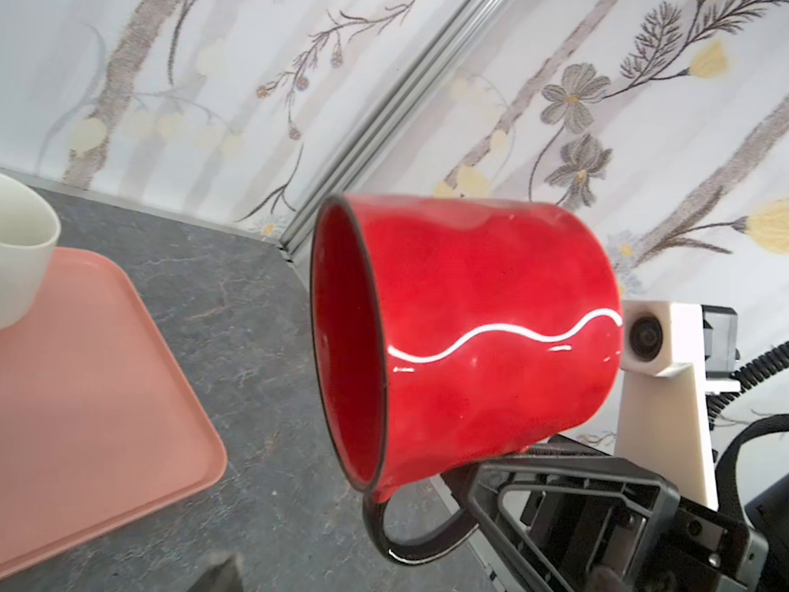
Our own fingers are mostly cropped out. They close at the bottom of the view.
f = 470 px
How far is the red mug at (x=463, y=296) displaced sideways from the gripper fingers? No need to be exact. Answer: Right by 15 mm.
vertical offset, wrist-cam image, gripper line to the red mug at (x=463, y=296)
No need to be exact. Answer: Up by 36 mm.
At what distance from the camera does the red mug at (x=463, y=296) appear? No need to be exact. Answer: 126 mm.
